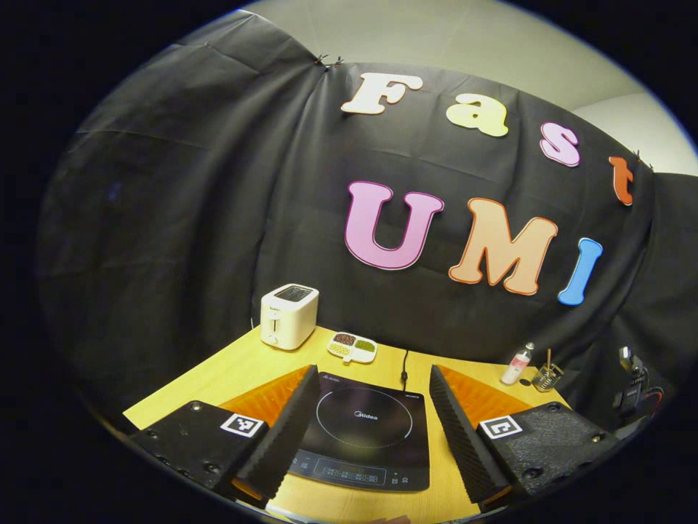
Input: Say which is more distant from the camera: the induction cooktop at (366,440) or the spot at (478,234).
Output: The spot at (478,234)
